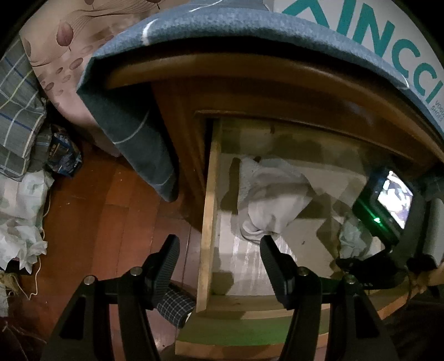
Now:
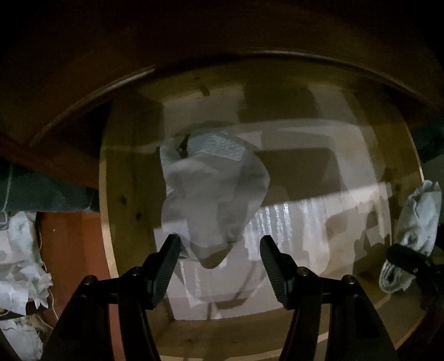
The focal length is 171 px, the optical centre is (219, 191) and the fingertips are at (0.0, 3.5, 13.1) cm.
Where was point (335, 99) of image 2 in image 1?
[353, 155]
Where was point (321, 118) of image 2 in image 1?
[343, 167]
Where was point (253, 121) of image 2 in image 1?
[301, 159]
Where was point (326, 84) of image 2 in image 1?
[349, 144]
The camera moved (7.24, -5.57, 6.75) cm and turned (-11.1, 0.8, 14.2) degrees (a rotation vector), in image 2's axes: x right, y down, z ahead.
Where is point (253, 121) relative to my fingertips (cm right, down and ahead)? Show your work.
Match in image 1: (301, 159)
Lens distortion: too large to triangulate
Depth by eye: about 17.8 cm
Right of the camera: about 3.8 cm
Down from the camera: about -7.8 cm
Offset = (right, down, depth) - fingertips = (3.8, -7.8, 17.8) - (0.0, 3.5, 13.1) = (3.8, -11.3, 4.7) cm
Between the fingers? no
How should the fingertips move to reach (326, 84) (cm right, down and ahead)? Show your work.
Match in image 1: (349, 144)
Lens distortion: too large to triangulate
Depth by eye: about 17.7 cm
Right of the camera: about 15.6 cm
Down from the camera: about -15.7 cm
Offset = (right, down, depth) - fingertips = (15.6, -15.7, 17.7) - (0.0, 3.5, 13.1) = (15.6, -19.2, 4.6) cm
Between the fingers? no
